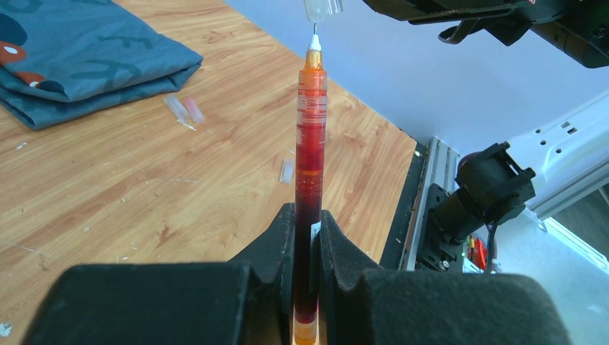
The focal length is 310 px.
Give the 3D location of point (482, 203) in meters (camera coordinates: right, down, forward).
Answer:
(0.225, 0.036, 0.401)

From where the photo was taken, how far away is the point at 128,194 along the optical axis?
290 mm

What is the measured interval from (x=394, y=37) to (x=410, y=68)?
0.07m

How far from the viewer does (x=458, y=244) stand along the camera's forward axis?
47.4 centimetres

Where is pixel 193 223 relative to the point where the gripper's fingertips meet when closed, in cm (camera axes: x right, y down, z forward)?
(-11.3, 2.8, 15.2)

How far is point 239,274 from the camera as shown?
0.113ft

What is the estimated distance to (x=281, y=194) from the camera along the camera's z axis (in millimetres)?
382

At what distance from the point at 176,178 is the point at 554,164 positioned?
436 millimetres

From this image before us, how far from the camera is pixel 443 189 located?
1.851 feet

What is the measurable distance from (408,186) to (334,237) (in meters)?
0.47

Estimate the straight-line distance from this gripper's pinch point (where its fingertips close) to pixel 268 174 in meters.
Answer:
0.25

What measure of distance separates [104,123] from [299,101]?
317mm

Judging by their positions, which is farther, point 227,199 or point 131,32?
point 131,32

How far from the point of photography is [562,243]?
67.8 cm

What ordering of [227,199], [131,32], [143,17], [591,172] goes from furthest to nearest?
1. [591,172]
2. [143,17]
3. [131,32]
4. [227,199]

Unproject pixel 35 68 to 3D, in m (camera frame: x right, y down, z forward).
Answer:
(-0.264, -0.103, 0.294)

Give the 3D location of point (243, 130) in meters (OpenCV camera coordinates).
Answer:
(-0.091, -0.062, 0.428)

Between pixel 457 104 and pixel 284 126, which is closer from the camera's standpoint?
pixel 284 126

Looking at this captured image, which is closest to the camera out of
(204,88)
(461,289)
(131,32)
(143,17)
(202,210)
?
(461,289)

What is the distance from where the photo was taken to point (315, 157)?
0.340 ft

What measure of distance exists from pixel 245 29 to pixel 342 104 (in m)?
0.26

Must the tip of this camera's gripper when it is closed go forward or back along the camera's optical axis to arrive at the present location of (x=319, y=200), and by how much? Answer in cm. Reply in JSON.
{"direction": "back", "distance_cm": 3.9}

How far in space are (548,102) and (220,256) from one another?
68.7 centimetres

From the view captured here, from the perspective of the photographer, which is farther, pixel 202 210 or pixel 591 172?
pixel 591 172

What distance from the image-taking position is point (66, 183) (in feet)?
0.88

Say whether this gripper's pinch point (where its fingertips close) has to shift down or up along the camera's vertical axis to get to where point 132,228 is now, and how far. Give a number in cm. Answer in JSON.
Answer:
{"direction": "down", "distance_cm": 2.8}

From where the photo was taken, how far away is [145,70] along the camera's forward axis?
344mm
